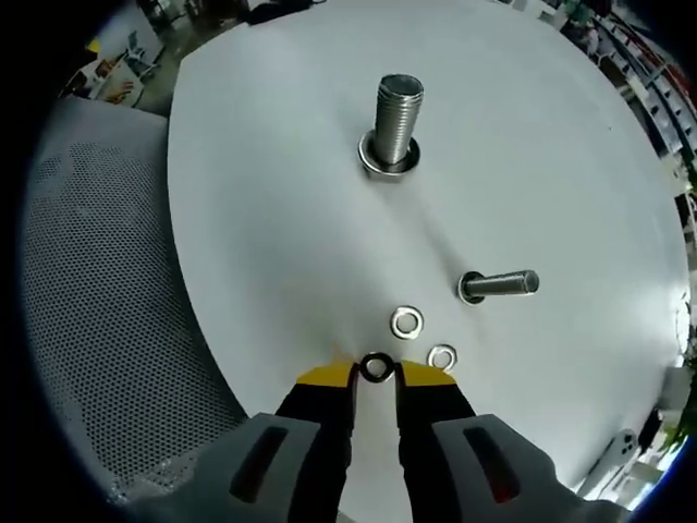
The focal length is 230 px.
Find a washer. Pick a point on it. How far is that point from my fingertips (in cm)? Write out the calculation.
Where the fingertips would meet: pixel (384, 356), depth ~ 12.8 cm
Washer: pixel (403, 311), depth ~ 12.6 cm
Forward = object depth - fingertip depth = 12.6 - 12.8 = -0.2 cm
Right of the fingertips ~ 1.0 cm
Down from the fingertips ~ -2.8 cm
Straight-line distance = sqrt(forward**2 + right**2 + down**2) = sqrt((-0.2)**2 + 1.0**2 + (-2.8)**2) = 3.0 cm
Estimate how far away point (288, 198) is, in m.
0.136
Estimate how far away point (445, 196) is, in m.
0.137
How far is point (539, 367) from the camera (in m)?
0.122
